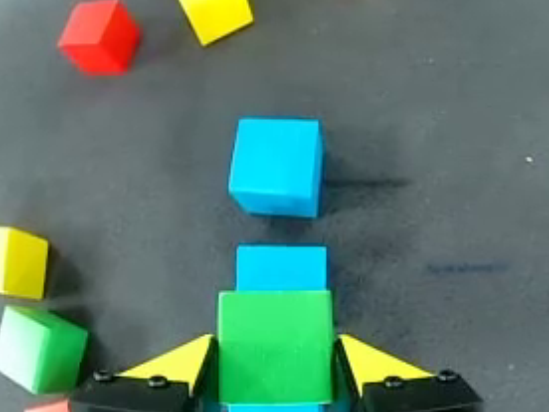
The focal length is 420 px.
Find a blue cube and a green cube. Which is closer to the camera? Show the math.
Blue cube: pixel (275, 164), depth ≈ 15.1 cm
Green cube: pixel (275, 337), depth ≈ 10.4 cm
Depths: 10.4 < 15.1
Answer: green cube
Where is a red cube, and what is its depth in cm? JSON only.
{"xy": [100, 34], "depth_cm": 18.7}
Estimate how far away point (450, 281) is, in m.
0.16
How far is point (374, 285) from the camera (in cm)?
16.1
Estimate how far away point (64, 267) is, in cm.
18.1
